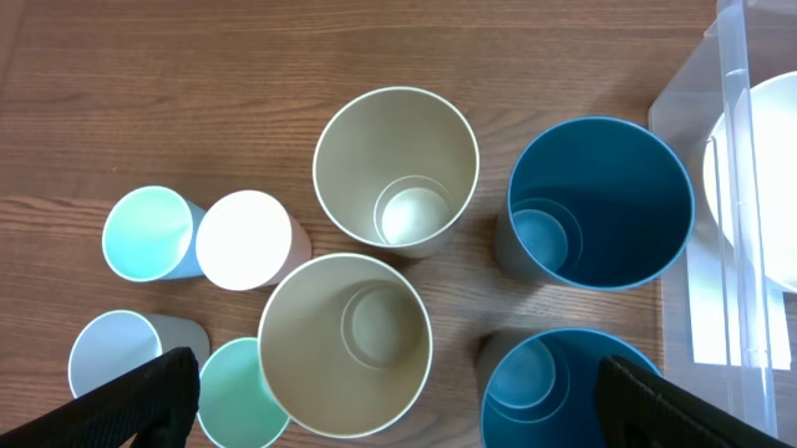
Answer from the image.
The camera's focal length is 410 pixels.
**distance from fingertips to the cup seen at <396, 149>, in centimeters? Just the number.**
23

